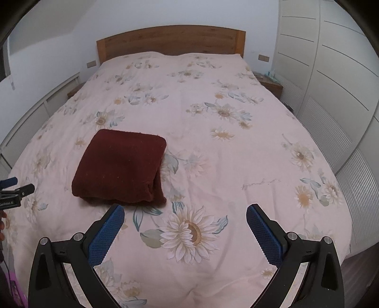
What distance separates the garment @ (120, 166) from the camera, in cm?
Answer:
32.1 centimeters
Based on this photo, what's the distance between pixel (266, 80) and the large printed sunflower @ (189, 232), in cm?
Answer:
190.0 centimeters
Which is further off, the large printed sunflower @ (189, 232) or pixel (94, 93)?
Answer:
Pixel (94, 93)
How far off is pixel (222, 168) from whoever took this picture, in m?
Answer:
0.406 meters
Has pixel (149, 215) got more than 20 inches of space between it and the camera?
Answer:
No
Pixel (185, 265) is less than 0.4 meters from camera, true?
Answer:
Yes
